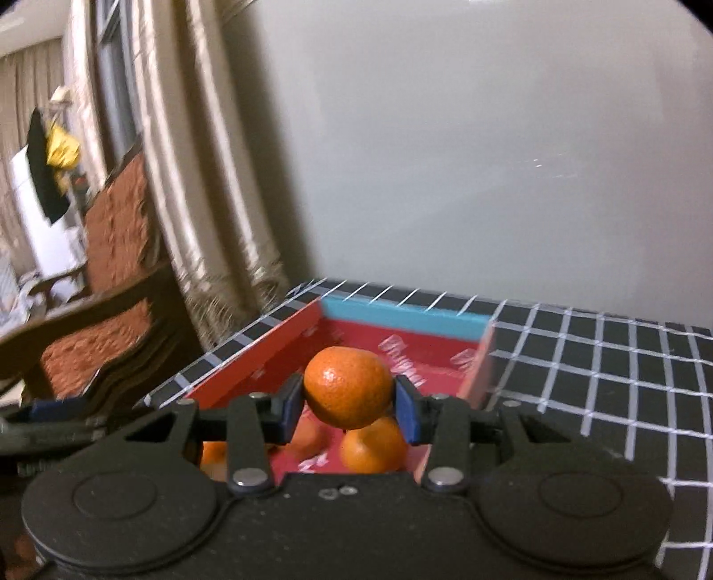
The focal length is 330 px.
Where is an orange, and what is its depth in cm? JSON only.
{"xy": [347, 383], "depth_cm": 11.2}
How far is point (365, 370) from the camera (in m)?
0.115
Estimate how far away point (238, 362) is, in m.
0.251
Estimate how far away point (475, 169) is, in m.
0.352
